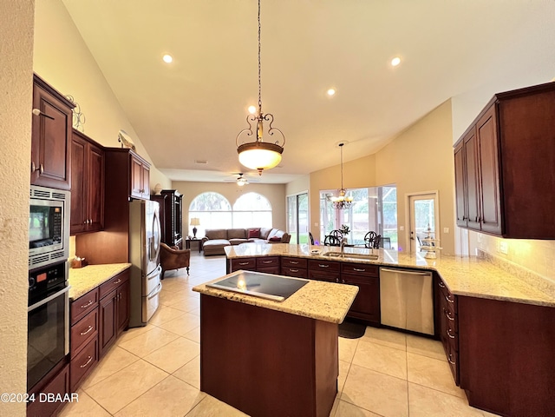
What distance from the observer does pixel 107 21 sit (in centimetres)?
239

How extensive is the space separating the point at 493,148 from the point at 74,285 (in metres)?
3.61

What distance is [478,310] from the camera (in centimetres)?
172

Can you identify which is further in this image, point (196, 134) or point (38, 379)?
point (196, 134)

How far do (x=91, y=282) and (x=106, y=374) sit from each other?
877 mm

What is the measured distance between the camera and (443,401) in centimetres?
176

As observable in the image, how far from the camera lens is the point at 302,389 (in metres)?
1.43

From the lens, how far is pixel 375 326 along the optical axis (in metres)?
2.85

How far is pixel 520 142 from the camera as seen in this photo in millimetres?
1527

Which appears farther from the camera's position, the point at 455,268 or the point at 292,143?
the point at 292,143

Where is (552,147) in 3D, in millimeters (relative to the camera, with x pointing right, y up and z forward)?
(1791, 398, 1443)

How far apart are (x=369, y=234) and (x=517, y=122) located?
6226mm

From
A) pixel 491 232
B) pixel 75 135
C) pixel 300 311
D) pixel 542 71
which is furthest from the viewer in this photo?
pixel 542 71

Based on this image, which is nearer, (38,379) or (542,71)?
(38,379)

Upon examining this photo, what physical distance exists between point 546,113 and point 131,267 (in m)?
4.13

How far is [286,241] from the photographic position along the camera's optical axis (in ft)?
23.2

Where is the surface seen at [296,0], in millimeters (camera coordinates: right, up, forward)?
(181, 2019, 2156)

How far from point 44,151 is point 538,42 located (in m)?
5.51

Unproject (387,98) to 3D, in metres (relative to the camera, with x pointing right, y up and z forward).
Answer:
(1.89, 1.89, 3.83)

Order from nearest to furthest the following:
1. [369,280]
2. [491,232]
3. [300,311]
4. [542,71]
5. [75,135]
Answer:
[300,311]
[491,232]
[75,135]
[369,280]
[542,71]

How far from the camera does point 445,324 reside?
2188mm

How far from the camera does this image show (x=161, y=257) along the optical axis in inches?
200

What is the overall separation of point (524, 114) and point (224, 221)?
943 centimetres
